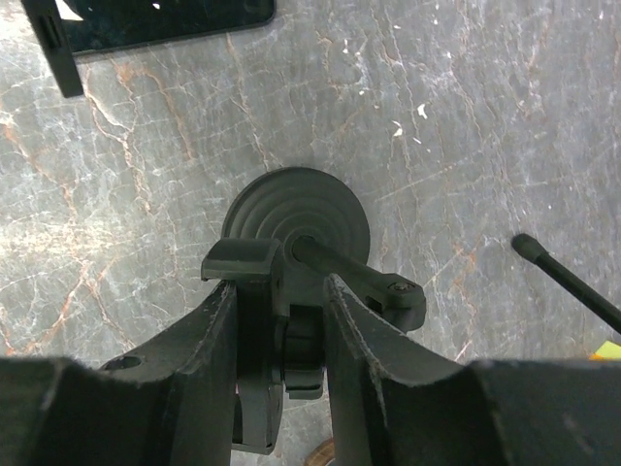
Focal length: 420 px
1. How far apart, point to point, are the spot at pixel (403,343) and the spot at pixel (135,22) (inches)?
10.2
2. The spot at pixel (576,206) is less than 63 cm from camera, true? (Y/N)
Y
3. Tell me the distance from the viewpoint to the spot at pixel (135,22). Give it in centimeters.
25.3
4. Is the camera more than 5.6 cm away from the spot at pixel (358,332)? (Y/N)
Y
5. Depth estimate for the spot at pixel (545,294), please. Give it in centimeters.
40.3
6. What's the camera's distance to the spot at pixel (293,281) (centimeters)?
29.5
